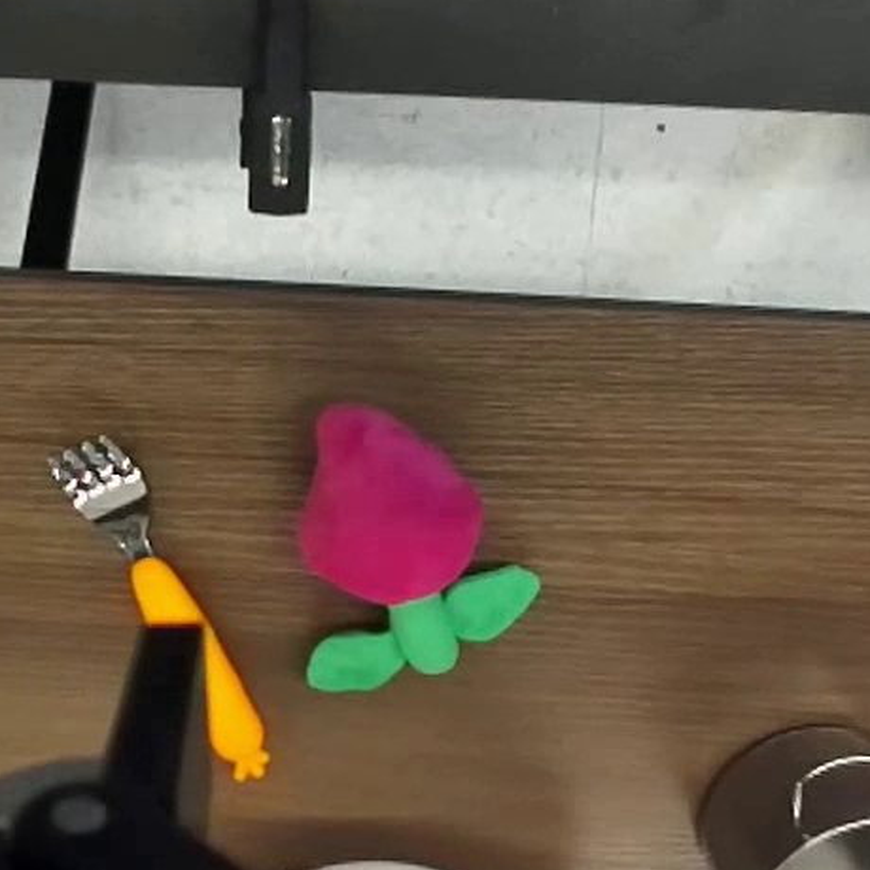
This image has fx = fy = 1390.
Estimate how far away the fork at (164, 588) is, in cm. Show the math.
Physical size ~ 14.4 cm
Opposite edges: (79, 445), (268, 762)
Apparent size = sqrt((268 - 79)**2 + (762 - 445)**2) = 369 px
Depth = focal length * physical size / apparent size = 1390 * 14.4 / 369 = 54.2 cm
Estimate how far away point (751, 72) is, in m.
0.433
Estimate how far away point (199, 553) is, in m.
0.516
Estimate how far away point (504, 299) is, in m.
0.482
